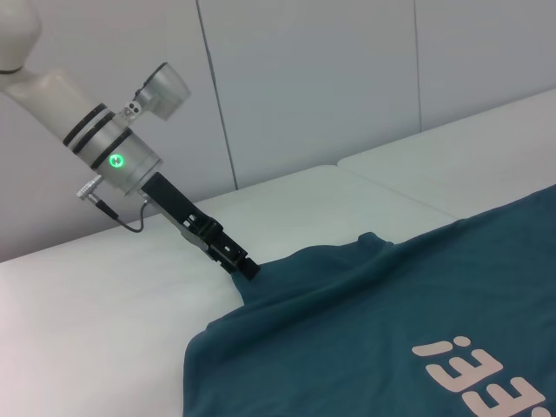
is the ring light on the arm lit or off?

It's lit, glowing green.

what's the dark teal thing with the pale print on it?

It's a piece of fabric, probably a garment such as a T-shirt.

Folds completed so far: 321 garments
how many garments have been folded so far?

321 garments

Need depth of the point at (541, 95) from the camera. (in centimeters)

110.1

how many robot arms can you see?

There is one robot arm in view.

